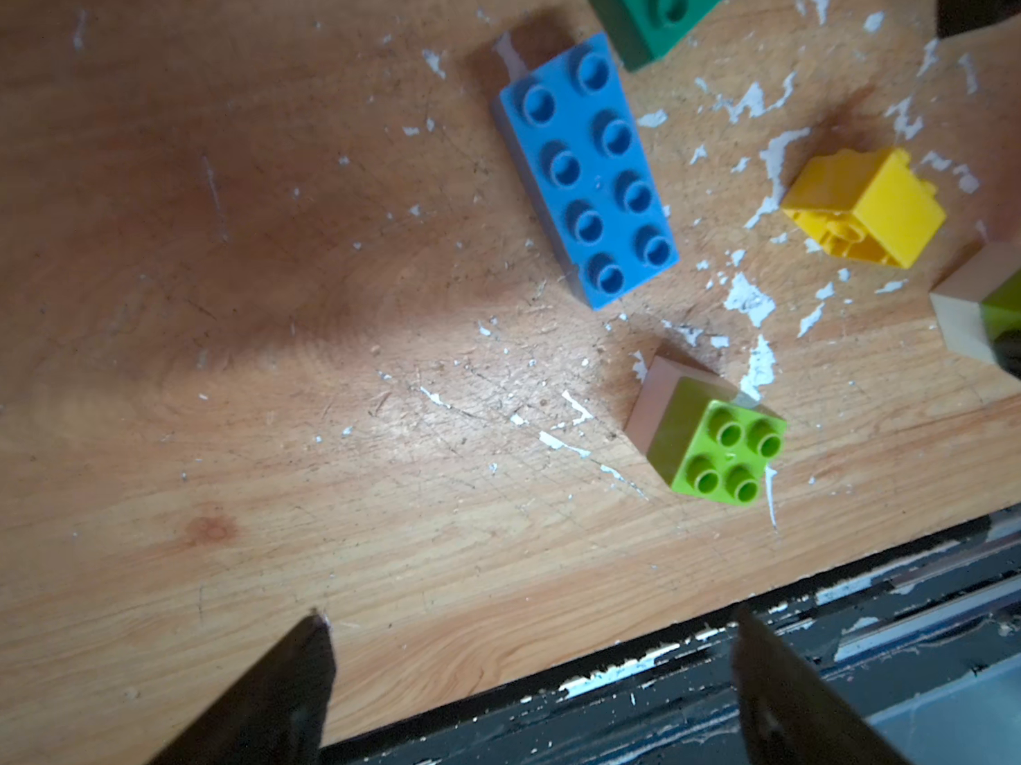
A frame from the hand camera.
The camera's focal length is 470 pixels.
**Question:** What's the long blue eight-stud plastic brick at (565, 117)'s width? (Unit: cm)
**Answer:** My estimate is 3.4 cm.

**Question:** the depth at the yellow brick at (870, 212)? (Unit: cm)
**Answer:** 14.1 cm or so.

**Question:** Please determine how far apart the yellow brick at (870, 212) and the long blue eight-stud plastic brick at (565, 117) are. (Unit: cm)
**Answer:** I'd say 9.6 cm.

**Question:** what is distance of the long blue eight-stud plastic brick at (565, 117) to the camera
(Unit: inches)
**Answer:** It's 4.9 in away.

